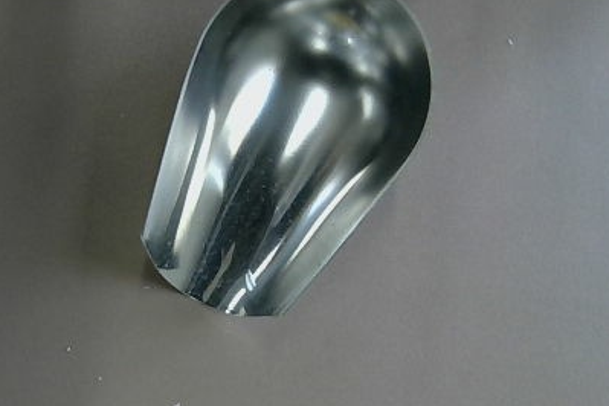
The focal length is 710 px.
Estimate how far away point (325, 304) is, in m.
0.319
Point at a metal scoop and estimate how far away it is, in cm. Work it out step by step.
Position in the image: (301, 115)
Edge pixels: (192, 59), (418, 134)
Span in pixels = √((418 - 192)² + (134 - 59)²) = 238 px
Real span ≈ 9.6 cm
Depth = focal length · real span / span in pixels = 710 · 9.6 / 238 = 28.6 cm
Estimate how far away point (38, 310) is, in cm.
30.9
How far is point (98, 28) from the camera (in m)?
0.314
